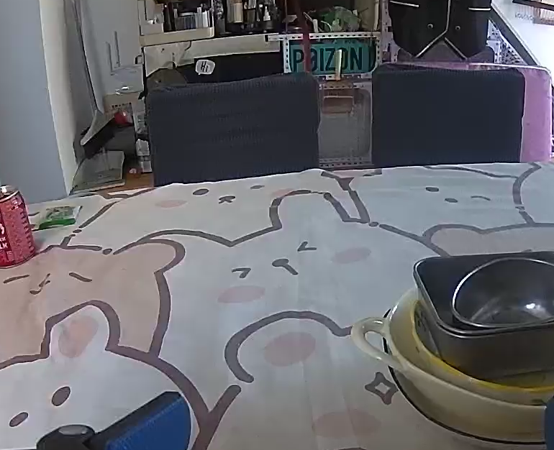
Operator: Range to the spot at pixel (340, 120) in meters? No need to be exact. Number only.
Robot: 2.3
Operator: How far is the spot at pixel (48, 182) away from the spot at pixel (529, 22) in meters? No need to be exact. Number only.
Robot: 2.3
Operator: Which one is more in the foreground, the spot at pixel (357, 67) or the spot at pixel (211, 164)?
Robot: spot at pixel (211, 164)
